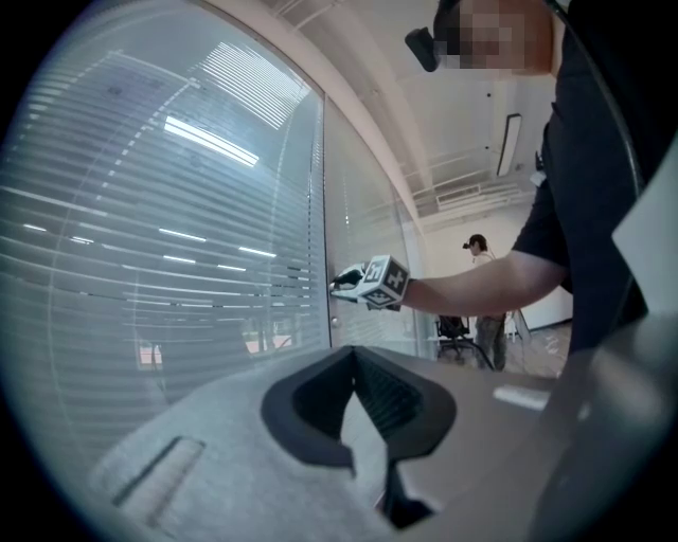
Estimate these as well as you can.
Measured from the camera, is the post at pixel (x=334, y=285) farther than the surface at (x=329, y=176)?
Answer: nope
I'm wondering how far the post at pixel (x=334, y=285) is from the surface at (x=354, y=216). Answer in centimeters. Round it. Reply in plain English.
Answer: The distance from the surface at (x=354, y=216) to the post at pixel (x=334, y=285) is 38 centimeters.
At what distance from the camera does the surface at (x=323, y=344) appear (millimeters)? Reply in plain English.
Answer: Along the camera's viewing axis, the surface at (x=323, y=344) is 391 millimeters out.
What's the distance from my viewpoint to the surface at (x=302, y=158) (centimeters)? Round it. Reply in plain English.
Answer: The camera is separated from the surface at (x=302, y=158) by 47 centimeters.
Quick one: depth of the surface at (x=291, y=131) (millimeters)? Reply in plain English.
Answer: The camera sees the surface at (x=291, y=131) at a depth of 446 millimeters.
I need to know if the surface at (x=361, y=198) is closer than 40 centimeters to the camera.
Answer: nope
